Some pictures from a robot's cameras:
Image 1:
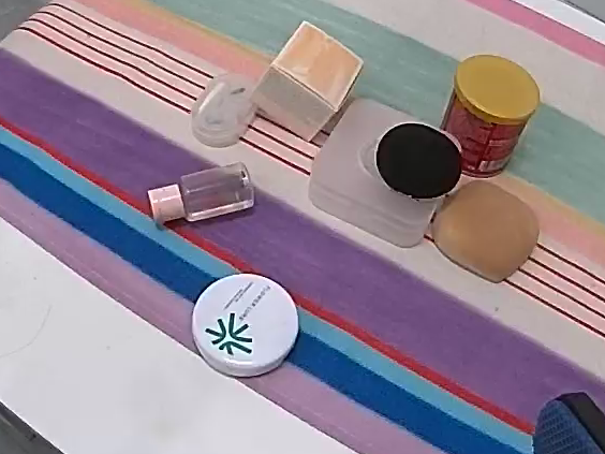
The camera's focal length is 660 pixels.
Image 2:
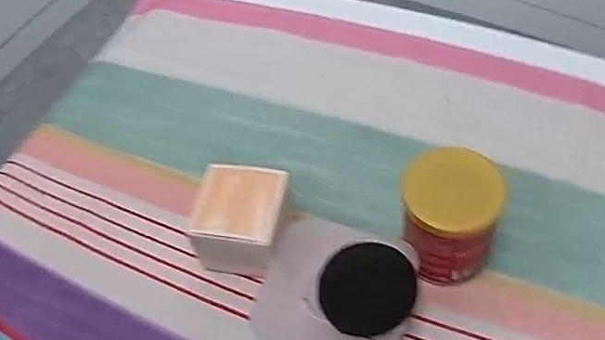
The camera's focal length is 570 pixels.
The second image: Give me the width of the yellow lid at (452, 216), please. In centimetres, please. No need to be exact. Approximately 6 centimetres.
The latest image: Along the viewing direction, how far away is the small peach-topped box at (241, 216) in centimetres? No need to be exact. Looks like 31 centimetres.
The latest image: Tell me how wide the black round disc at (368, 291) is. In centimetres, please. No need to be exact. I'd estimate 5 centimetres.
